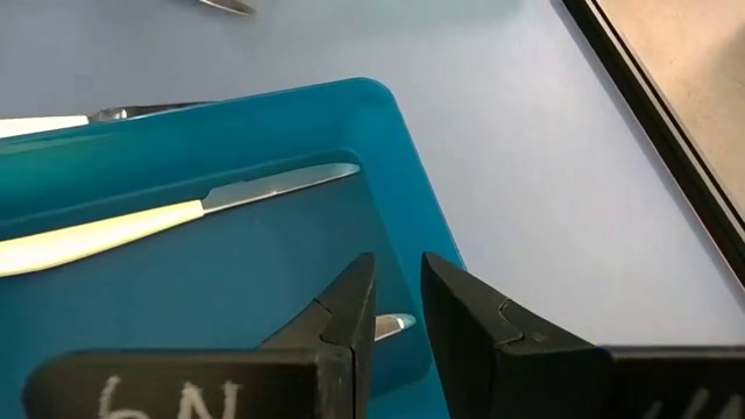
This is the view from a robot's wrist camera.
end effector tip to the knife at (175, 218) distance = 0.18 meters
